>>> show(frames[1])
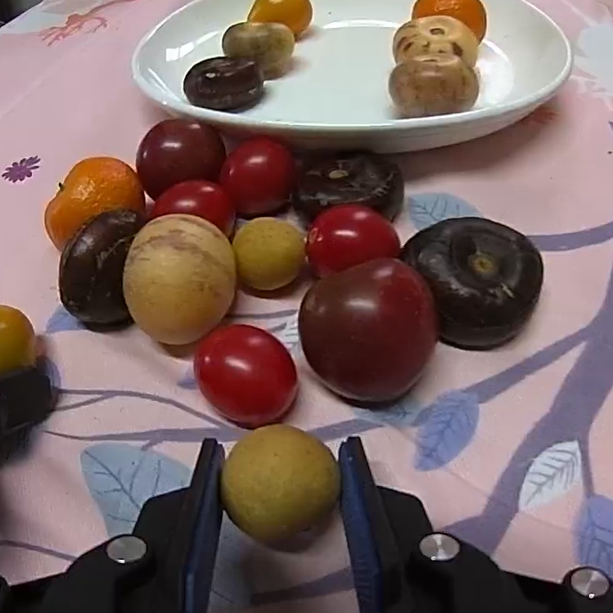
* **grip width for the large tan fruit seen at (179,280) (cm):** 3.6
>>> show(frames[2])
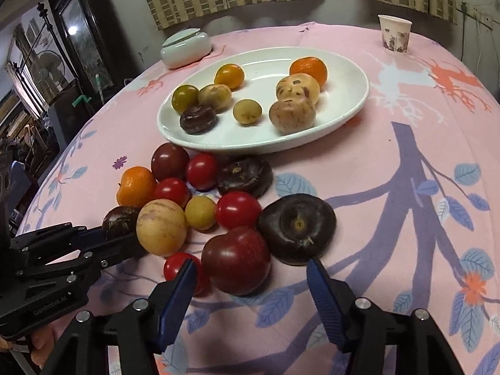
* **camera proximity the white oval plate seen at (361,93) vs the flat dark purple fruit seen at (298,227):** flat dark purple fruit
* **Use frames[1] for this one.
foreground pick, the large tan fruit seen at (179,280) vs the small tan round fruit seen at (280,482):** small tan round fruit
